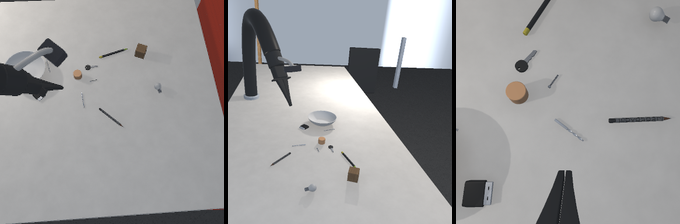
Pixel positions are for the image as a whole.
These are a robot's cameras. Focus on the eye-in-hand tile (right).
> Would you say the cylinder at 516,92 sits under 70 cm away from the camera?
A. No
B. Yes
B
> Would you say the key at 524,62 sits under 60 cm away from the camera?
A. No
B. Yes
B
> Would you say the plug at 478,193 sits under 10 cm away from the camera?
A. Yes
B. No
B
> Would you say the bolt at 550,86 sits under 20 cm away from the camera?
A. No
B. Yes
A
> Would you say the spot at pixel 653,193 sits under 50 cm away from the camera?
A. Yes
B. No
A
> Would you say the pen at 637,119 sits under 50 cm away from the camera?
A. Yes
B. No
A
